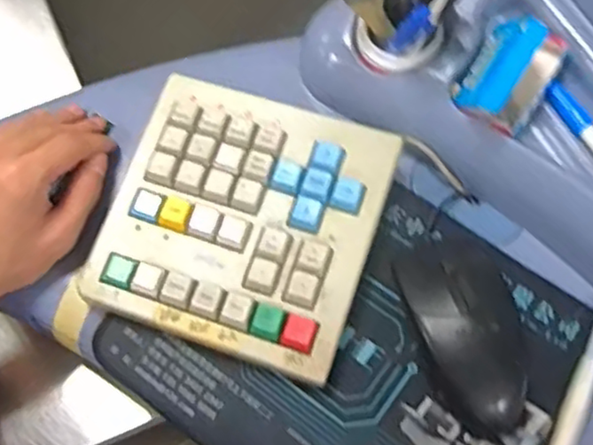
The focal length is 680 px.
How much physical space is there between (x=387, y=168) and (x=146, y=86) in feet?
0.635

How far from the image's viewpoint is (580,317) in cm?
41.7

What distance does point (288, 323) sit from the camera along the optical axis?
0.387 m

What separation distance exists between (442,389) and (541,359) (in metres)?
0.060

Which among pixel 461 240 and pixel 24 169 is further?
pixel 461 240

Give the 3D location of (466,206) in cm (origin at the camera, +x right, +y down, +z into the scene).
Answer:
(11.0, -1.1, 45.1)

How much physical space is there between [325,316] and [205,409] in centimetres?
9.1

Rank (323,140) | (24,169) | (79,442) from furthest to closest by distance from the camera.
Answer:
1. (79,442)
2. (323,140)
3. (24,169)

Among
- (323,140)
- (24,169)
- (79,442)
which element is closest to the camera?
(24,169)

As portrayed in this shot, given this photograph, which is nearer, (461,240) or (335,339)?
(335,339)

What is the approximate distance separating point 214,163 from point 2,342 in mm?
244

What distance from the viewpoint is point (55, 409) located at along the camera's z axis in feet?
1.641

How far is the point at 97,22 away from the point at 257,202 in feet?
2.090

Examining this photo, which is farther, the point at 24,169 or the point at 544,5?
the point at 544,5

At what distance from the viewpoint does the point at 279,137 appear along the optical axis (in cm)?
42.2

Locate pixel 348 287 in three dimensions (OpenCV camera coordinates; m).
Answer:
(0.030, 0.038, 0.397)

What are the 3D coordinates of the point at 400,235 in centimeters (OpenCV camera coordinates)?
(6.5, 0.8, 43.8)

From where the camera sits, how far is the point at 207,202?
16.17 inches

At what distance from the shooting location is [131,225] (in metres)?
0.410

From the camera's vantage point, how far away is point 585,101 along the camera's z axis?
16.90 inches

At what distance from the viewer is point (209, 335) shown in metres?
0.389

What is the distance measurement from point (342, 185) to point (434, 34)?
0.374ft

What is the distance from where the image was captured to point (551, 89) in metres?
0.419
